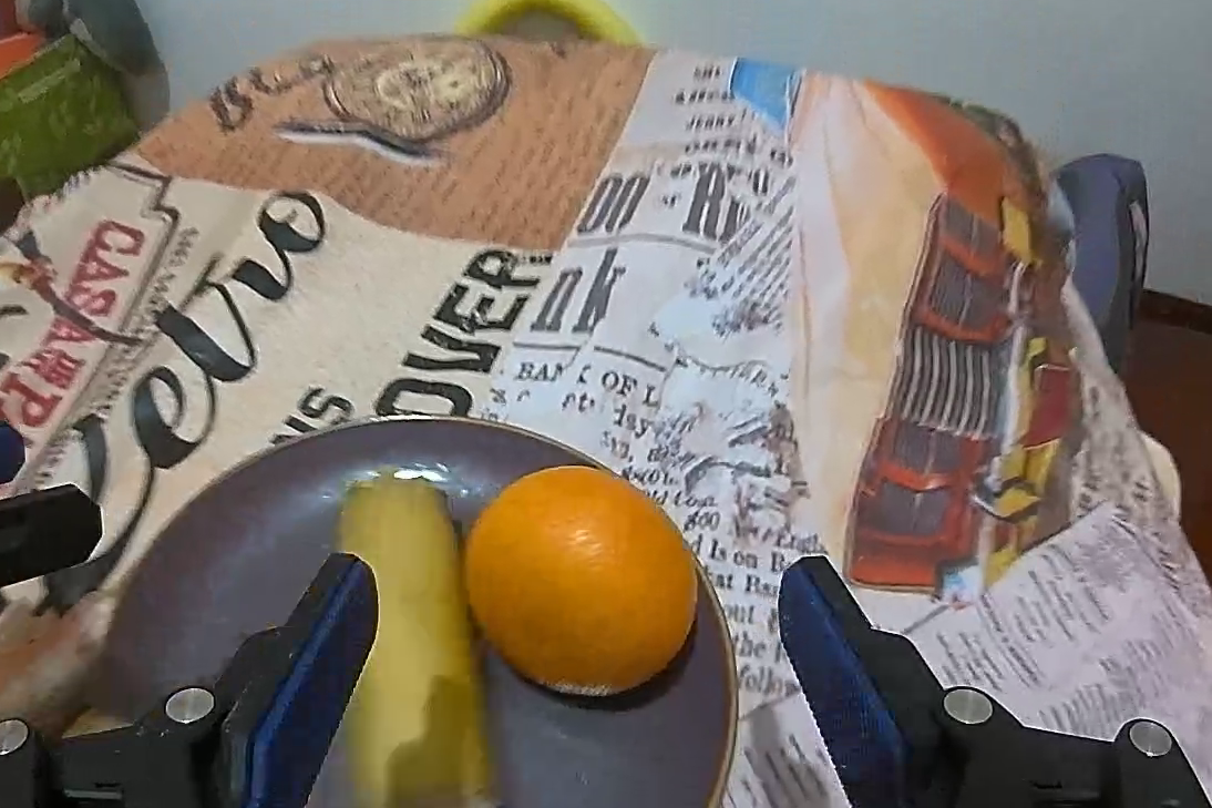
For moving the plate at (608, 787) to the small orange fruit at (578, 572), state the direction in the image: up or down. Up
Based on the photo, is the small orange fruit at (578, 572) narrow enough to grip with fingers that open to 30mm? No
